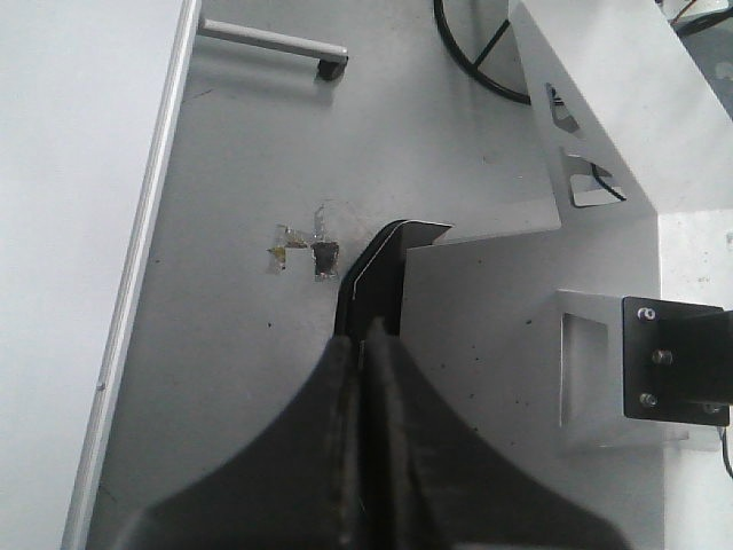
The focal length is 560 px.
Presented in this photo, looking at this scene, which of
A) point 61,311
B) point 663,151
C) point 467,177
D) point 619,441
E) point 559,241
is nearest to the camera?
point 61,311

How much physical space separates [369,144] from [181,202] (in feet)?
1.285

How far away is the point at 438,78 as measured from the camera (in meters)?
1.230

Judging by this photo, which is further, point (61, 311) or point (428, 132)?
point (428, 132)

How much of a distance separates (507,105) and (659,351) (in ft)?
3.261

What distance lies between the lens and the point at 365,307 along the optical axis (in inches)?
38.00

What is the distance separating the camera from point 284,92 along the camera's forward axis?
1165mm

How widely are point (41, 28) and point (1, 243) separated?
126 millimetres

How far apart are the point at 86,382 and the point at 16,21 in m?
0.216

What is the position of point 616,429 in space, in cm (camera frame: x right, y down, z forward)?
(16.3, 11.8, 37.1)

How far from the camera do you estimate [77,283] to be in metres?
0.351

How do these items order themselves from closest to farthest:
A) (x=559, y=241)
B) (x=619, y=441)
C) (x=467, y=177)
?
1. (x=619, y=441)
2. (x=559, y=241)
3. (x=467, y=177)

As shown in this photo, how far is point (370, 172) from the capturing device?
1154mm

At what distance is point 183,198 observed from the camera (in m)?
1.078

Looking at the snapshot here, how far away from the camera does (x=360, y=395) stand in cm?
10.4

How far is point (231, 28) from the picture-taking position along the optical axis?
1.110m

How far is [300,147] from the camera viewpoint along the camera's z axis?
1.141 meters

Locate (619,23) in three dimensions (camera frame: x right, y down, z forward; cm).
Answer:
(18.9, -17.0, 42.7)

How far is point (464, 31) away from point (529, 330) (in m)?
0.886

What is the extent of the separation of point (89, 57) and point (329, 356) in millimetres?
333

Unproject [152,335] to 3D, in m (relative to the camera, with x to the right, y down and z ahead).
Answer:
(-0.384, 0.153, 1.009)

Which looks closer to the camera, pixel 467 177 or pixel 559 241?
pixel 559 241

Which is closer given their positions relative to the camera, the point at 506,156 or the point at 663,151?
the point at 663,151
